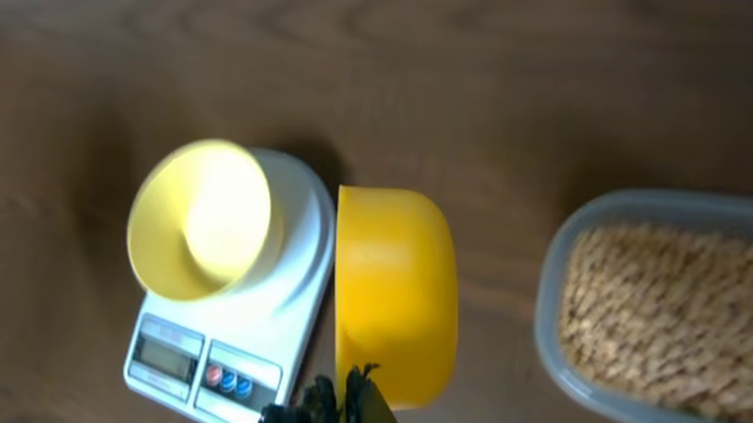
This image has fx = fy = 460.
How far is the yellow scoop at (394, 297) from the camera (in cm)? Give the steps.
True span ≈ 3.1 cm
Edges: (336, 297), (457, 297)
Span in pixels = 457 - 336 = 121 px
Distance from the camera = focal length · true span / span in pixels = 460 · 3.1 / 121 = 11.8 cm
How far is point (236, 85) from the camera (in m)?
0.457
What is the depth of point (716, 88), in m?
0.314
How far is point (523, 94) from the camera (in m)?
0.357
